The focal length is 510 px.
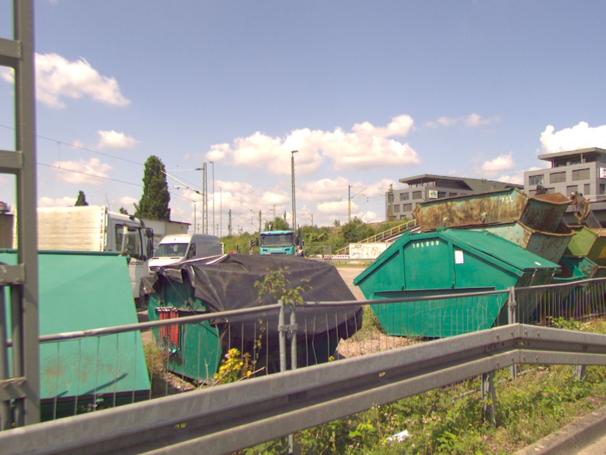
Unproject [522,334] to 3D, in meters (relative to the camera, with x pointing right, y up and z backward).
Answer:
(4.23, -1.98, -9.73)

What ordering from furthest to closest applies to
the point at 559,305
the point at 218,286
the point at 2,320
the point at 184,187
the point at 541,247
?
the point at 184,187
the point at 559,305
the point at 541,247
the point at 218,286
the point at 2,320

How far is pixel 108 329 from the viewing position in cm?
1020

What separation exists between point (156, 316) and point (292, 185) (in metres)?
37.3

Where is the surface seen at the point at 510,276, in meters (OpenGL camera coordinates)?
(3.34, -0.76, -8.17)

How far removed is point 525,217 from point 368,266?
335cm

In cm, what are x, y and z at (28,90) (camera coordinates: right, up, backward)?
(-100, 48, -187)

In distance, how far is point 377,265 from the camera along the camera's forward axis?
32.9ft

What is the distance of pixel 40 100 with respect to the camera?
1.85 metres

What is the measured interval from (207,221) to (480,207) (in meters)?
25.9

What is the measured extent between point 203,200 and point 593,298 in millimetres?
26760

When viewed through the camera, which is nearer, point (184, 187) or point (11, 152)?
point (11, 152)

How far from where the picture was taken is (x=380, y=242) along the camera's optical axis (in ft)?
260

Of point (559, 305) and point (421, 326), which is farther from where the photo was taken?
point (559, 305)

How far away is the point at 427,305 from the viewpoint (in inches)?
363

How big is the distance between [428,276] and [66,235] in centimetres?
720

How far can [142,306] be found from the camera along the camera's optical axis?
396cm

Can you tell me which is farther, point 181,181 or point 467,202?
point 181,181

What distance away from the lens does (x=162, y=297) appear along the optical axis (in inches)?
273

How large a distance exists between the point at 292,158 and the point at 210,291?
3950cm

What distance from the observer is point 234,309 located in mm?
5237

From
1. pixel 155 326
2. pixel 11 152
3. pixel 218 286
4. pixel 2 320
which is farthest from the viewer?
pixel 155 326

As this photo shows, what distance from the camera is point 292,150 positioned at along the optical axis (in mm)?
44395
